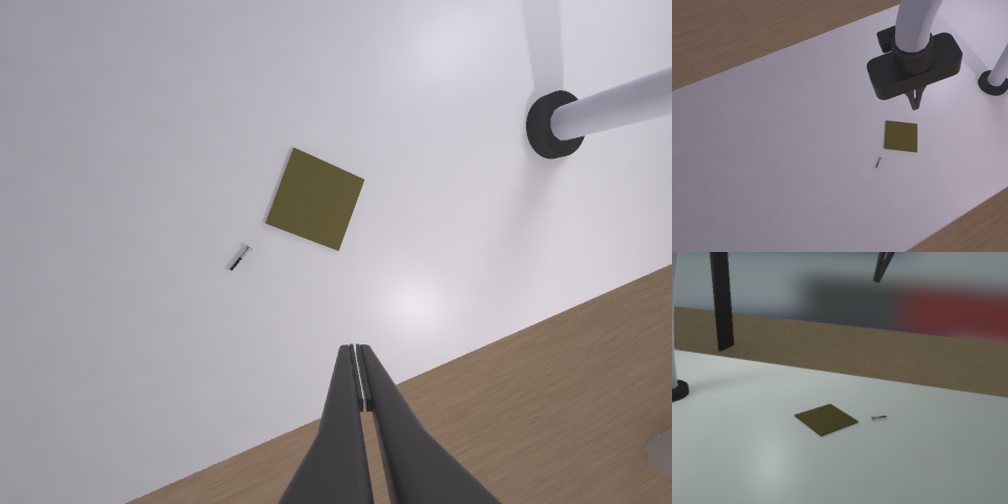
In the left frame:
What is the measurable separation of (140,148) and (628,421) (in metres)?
2.501

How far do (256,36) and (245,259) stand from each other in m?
0.245

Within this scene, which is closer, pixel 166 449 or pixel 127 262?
pixel 127 262

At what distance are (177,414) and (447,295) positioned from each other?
0.358 meters

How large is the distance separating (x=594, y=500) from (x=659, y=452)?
0.429 metres

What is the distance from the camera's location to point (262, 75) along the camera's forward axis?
38.1cm

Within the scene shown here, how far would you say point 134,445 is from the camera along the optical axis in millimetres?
372

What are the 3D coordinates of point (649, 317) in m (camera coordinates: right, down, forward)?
(1.650, 0.345, 1.819)

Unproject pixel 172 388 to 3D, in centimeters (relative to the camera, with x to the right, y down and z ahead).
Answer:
(-17.9, 15.0, 37.9)

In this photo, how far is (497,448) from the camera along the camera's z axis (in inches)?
62.83

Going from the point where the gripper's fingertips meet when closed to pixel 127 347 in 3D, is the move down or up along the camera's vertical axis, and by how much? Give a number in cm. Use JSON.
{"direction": "down", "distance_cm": 5.9}

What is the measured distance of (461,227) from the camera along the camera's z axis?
1.534 feet

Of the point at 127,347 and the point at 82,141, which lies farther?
the point at 127,347

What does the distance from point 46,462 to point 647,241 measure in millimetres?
867

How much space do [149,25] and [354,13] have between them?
0.223 metres

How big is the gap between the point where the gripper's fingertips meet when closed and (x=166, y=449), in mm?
355

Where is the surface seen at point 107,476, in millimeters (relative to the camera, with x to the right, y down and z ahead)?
(-243, 238, 367)

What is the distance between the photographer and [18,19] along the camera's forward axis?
0.318 meters

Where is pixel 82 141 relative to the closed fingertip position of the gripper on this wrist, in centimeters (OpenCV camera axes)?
(-25.7, -14.9, 19.4)

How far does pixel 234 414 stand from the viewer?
0.400 metres

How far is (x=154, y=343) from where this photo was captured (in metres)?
0.371

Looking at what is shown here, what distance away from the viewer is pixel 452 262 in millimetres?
467

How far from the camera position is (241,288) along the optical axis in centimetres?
39.2
